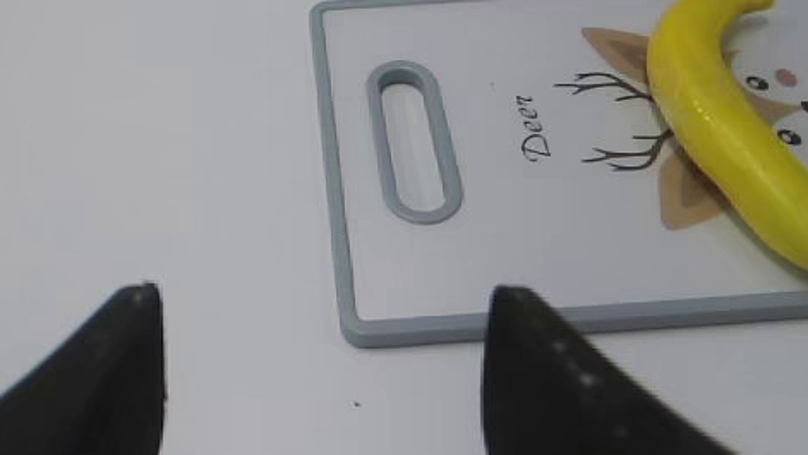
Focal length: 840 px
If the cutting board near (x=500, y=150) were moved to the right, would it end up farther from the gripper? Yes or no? yes
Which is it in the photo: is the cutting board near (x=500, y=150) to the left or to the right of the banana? left
